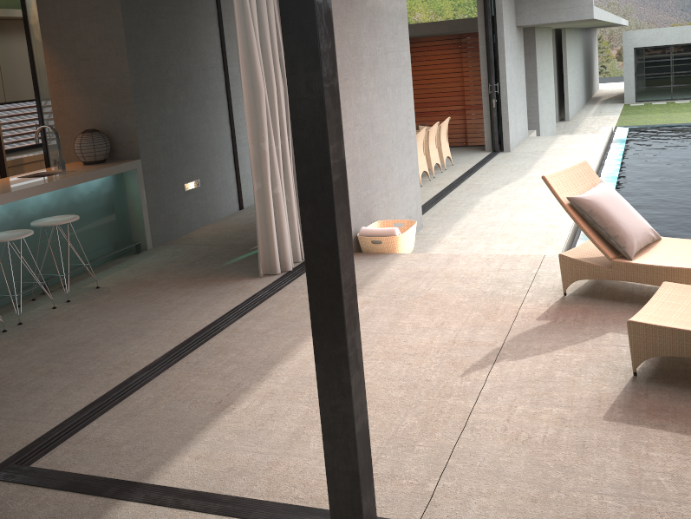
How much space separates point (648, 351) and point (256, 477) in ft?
6.64

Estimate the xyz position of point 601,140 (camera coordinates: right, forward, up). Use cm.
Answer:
(501, 1479, 233)

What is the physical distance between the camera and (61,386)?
4.49 meters

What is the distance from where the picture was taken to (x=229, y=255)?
23.4ft

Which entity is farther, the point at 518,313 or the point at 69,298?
the point at 69,298

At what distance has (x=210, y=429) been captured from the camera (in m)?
3.85

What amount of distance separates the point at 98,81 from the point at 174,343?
3.56 m

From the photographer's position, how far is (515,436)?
351 cm

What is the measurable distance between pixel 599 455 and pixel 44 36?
6586mm

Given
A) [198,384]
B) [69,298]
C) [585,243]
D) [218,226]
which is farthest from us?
[218,226]

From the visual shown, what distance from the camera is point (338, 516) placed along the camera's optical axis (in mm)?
2710

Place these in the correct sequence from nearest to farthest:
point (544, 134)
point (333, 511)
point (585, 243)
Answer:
point (333, 511) < point (585, 243) < point (544, 134)

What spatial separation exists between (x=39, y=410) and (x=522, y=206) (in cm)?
672

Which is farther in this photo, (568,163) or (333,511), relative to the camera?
(568,163)

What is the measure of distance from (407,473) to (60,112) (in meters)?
5.89

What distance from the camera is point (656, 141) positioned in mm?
14058

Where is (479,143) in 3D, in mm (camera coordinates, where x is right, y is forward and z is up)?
(3340, 18930, 2889)

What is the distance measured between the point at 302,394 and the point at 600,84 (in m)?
41.4

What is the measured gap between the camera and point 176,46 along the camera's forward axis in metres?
7.94

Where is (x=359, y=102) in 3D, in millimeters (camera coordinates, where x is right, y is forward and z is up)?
(128, 6964, 1442)

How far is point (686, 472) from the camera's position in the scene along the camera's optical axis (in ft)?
10.2

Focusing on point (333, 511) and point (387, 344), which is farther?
point (387, 344)

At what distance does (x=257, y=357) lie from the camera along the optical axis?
15.4 feet
